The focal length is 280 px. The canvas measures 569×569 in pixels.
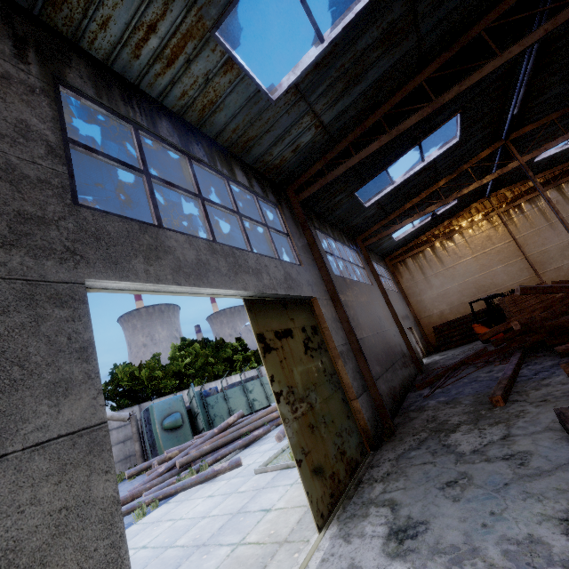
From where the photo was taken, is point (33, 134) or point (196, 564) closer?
point (33, 134)

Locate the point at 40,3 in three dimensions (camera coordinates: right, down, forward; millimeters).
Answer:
(-3264, -3763, 3805)

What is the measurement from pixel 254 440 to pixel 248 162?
11363 mm

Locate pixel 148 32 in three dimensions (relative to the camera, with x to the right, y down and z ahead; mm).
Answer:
(-2177, -4021, 4539)

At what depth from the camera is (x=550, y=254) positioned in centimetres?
1825

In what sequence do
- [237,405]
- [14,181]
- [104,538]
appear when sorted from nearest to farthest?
[104,538] → [14,181] → [237,405]

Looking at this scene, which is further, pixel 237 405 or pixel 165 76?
pixel 237 405

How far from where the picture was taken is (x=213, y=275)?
454 cm

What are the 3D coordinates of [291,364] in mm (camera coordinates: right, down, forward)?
(132, 1574, 5629)

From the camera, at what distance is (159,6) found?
14.2ft

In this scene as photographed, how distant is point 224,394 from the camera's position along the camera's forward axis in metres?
19.8

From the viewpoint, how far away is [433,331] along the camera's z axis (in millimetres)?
19938

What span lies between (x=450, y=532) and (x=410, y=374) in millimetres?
9983

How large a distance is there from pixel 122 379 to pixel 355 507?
2199 centimetres

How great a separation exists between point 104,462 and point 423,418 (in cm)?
771

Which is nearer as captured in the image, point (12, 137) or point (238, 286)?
point (12, 137)

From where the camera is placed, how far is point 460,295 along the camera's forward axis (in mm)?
20594

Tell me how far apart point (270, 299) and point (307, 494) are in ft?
11.3

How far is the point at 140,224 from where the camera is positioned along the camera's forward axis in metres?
3.75

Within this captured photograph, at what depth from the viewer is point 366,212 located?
46.1ft

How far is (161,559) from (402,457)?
5.12m

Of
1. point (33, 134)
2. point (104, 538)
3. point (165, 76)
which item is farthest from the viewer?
point (165, 76)

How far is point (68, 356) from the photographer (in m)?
2.46
